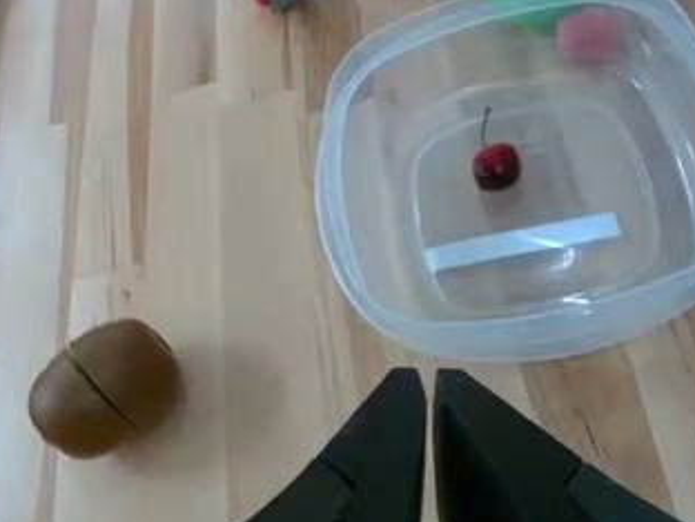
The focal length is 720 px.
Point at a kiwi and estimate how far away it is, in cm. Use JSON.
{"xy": [108, 384], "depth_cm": 29.9}
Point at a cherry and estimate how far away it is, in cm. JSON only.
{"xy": [497, 161], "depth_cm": 33.7}
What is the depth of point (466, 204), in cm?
34.9
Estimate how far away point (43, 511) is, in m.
0.334
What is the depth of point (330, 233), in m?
0.358
